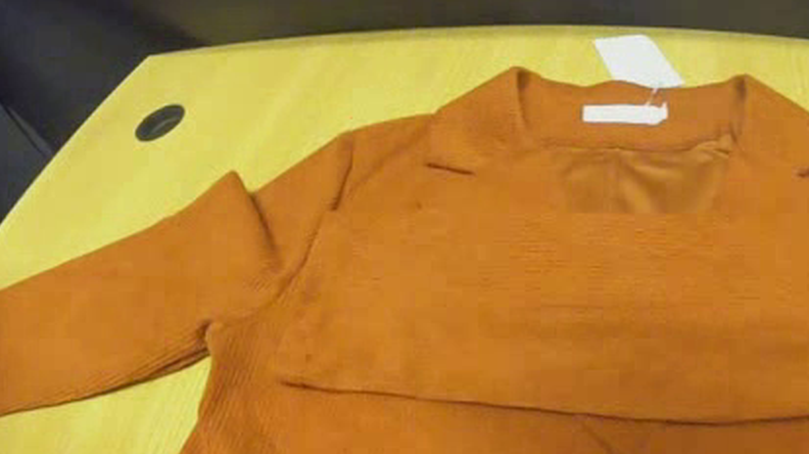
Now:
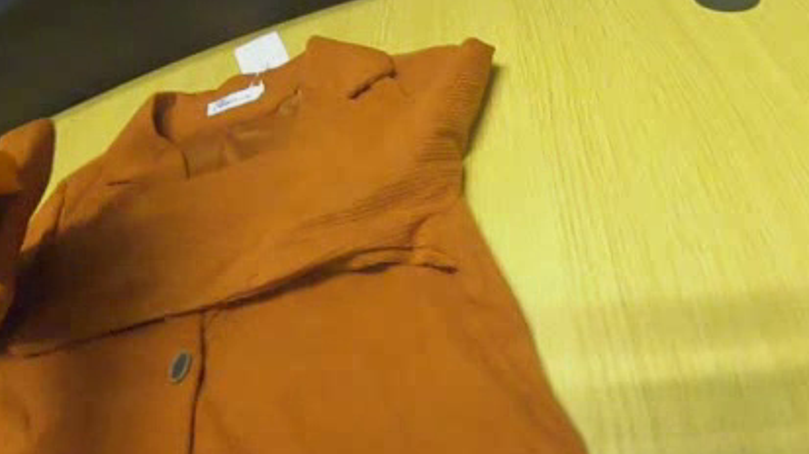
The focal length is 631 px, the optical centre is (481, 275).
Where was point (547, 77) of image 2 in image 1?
out of view
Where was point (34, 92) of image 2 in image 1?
[306, 6]
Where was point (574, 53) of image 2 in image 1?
out of view
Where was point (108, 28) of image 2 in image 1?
out of view
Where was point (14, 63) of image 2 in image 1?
out of view
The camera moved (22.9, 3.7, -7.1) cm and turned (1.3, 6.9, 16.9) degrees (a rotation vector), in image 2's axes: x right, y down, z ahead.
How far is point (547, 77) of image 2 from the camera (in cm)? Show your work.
Match in image 1: out of view, so can't triangulate
Estimated depth ≈ 41.8 cm
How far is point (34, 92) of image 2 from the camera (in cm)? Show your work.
Match in image 1: (306, 6)
Lens distortion: too large to triangulate
Estimated depth ≈ 58.7 cm
